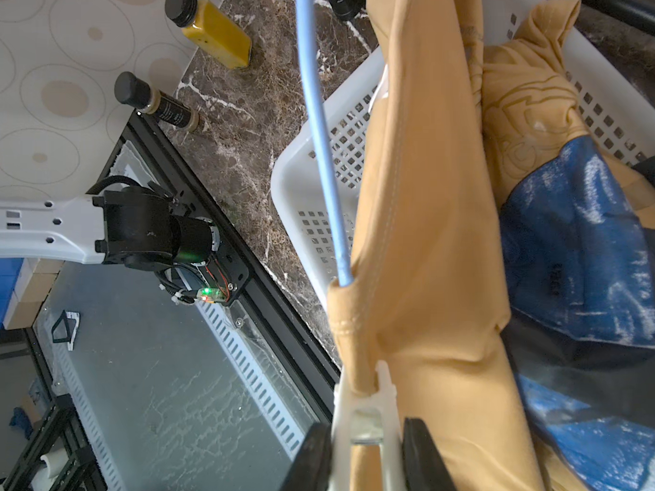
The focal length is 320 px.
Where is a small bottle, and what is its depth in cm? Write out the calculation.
Pixel: (203, 22)
Opposite edges: (196, 44), (220, 12)
Size in the image = √((220 − 196)² + (44 − 12)²) = 40 px
Actual size ≈ 5.1 cm
Distance = focal length × actual size / size in the image = 320 × 5.1 / 40 = 40.8 cm
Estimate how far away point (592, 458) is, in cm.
13.2
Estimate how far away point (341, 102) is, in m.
0.290
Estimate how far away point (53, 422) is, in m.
0.617
